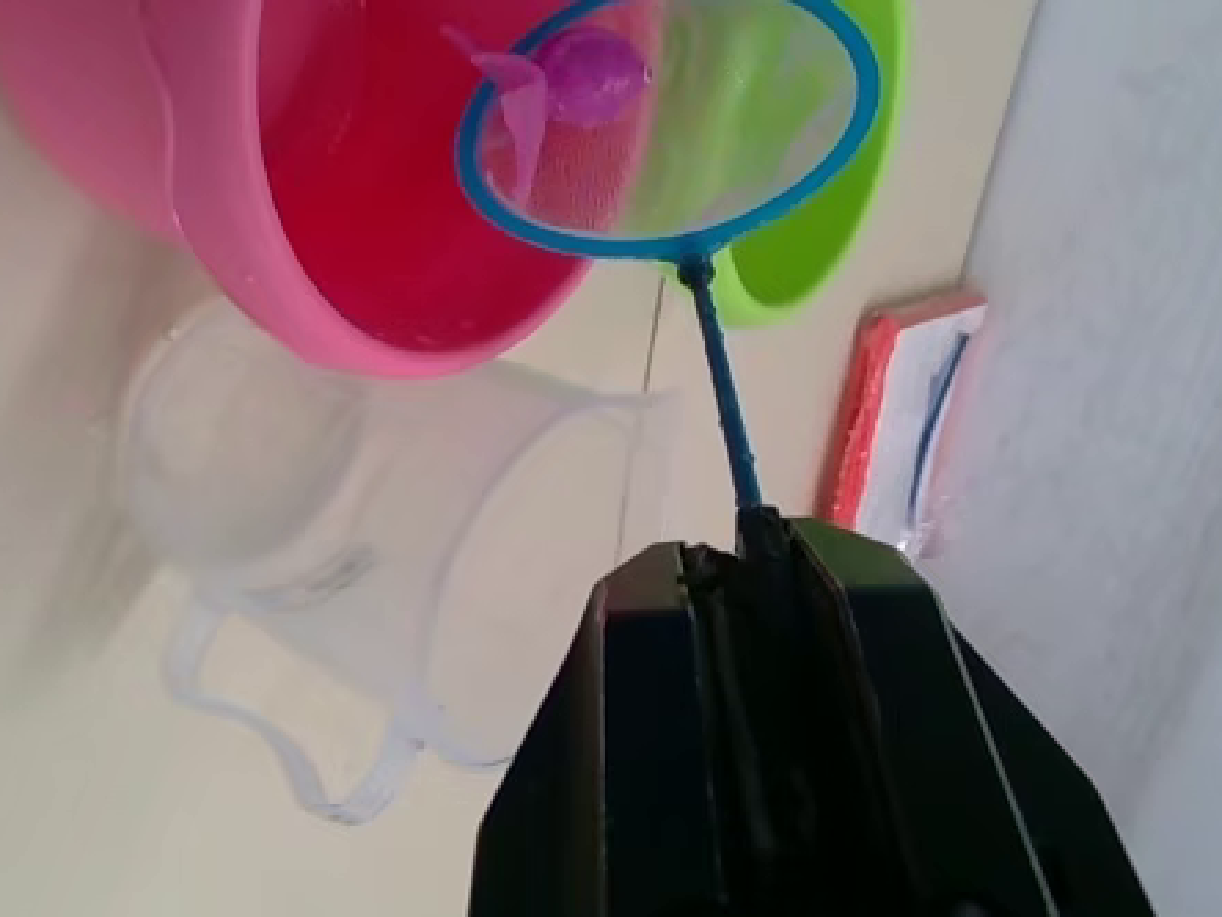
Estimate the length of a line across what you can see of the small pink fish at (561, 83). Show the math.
Physical size ≈ 2.7 cm
Endpoints: (501, 109), (638, 52)
Size in pixels = √((638 − 501)² + (109 − 52)²) = 148 px
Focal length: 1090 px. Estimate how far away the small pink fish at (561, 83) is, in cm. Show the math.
Depth = focal length × physical size ÷ size in pixels = 1090 × 2.7 ÷ 148 = 19.9 cm
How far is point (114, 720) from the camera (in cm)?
28.3
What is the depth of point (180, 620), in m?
0.288
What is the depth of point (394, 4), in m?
0.239
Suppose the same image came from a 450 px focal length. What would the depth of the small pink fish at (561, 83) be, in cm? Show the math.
Depth = focal length × physical size ÷ size in pixels = 450 × 2.7 ÷ 148 = 8.2 cm
